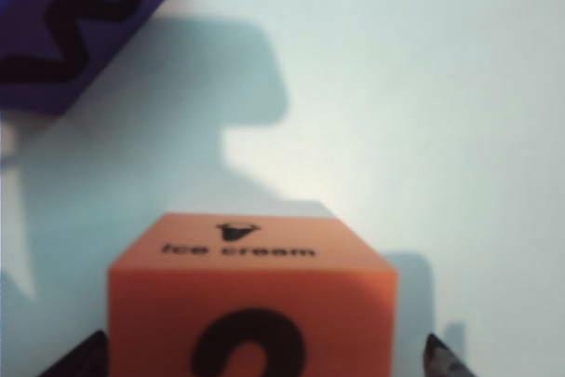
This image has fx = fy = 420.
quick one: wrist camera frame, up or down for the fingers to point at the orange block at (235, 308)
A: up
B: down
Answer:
A
